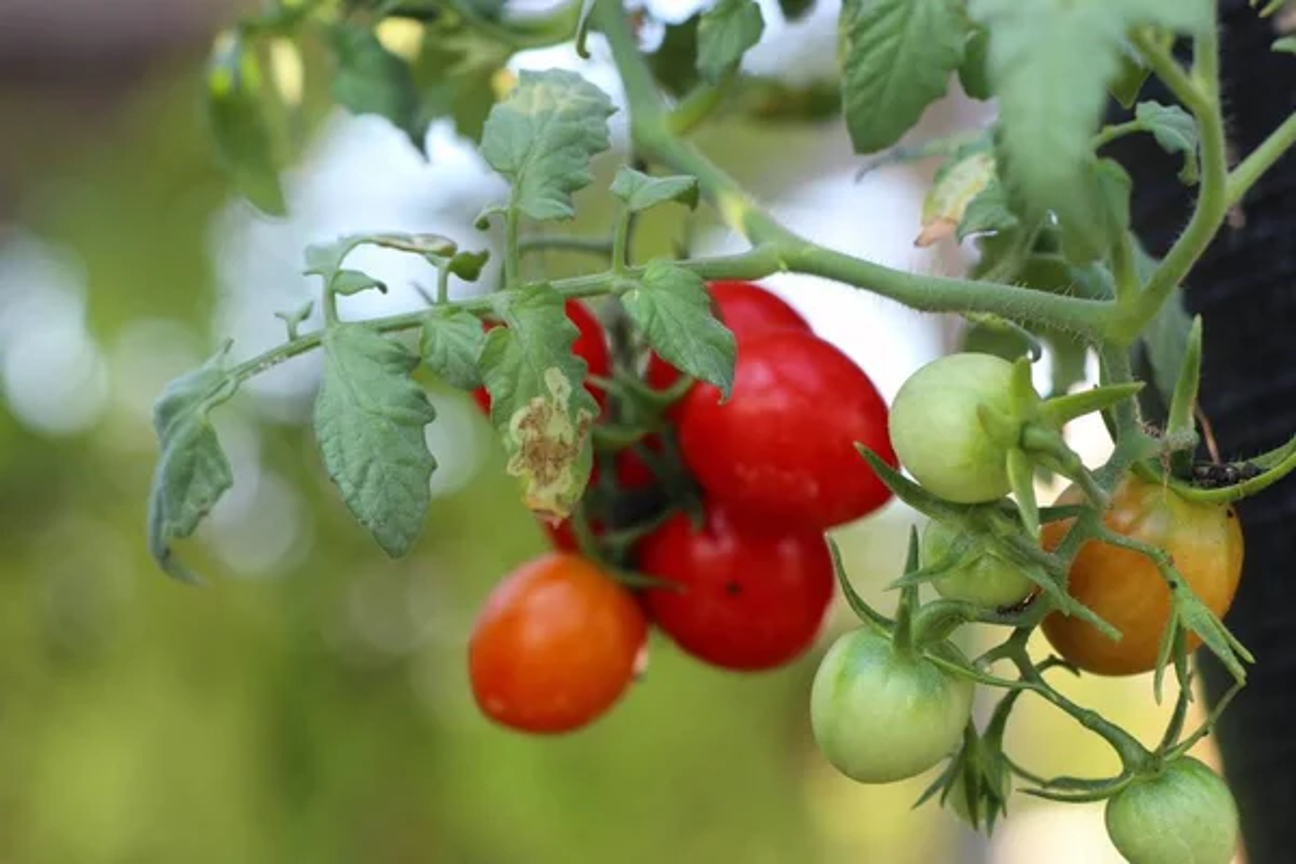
distance between point 659,610 and the red cherry tomato at 789,433 - 2.6in
the cherry tomato cluster at 690,519 to the green unripe tomato at 886,709 depth separation - 4.9in
camera depth of the tomato leaf at 189,459 - 14.6in
closer: the yellow-orange tomato at 1141,577 or the red cherry tomato at 789,433 - the yellow-orange tomato
point 1238,100 depth (from camera) - 16.6in
point 659,610 depth value - 17.9in
viewer distance to point 363,91 - 18.3in
